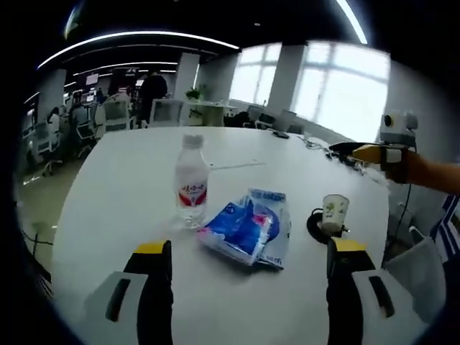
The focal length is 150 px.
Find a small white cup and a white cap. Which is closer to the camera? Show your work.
Small white cup: at (334, 204), depth ~ 32.1 cm
White cap: at (192, 141), depth ~ 19.6 cm
Comparison: 19.6 < 32.1
Answer: white cap
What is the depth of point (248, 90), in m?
3.619
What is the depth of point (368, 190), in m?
0.669
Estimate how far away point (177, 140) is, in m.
0.665
